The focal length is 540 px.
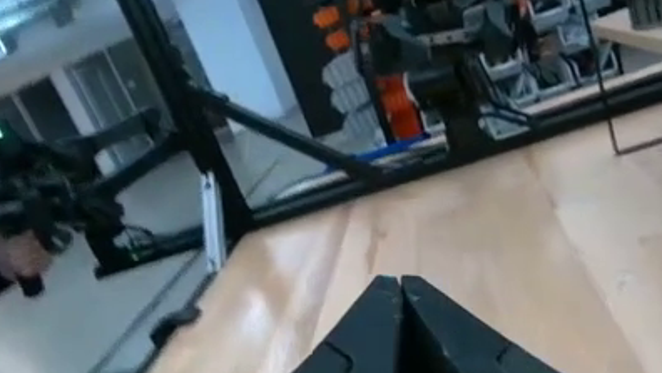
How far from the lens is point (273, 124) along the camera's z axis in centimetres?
78.4

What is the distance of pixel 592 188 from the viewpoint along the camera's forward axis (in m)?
0.536

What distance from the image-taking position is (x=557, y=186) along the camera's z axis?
0.573 meters

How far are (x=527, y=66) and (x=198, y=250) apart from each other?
1.814 metres

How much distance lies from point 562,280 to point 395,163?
1.359ft

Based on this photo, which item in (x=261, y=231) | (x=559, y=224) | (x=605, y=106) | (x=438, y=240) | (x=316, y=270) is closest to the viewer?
(x=559, y=224)

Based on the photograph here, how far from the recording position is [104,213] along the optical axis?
0.893m

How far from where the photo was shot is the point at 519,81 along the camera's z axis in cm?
224.3

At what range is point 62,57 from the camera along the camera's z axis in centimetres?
462.8

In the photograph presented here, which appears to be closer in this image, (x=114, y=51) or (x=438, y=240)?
(x=438, y=240)

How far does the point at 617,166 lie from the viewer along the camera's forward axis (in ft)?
1.831

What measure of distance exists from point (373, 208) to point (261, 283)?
0.624 ft

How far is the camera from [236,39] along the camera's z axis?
4.765 meters

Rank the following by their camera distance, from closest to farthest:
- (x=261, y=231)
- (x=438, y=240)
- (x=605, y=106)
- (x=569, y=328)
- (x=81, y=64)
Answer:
(x=569, y=328), (x=438, y=240), (x=605, y=106), (x=261, y=231), (x=81, y=64)

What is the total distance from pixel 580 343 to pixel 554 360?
0.87 inches

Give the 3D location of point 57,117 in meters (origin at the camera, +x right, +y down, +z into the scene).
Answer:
(-2.356, -0.588, 4.702)

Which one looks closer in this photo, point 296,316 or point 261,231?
point 296,316

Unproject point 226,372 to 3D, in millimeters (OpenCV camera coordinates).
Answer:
(-94, 167, 482)

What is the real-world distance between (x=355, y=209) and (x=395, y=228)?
0.125 meters

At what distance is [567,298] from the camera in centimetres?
39.0

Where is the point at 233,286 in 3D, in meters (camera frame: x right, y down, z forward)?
(-0.121, 0.124, 0.667)

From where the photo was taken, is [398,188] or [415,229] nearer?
[415,229]

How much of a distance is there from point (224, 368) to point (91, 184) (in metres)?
0.523
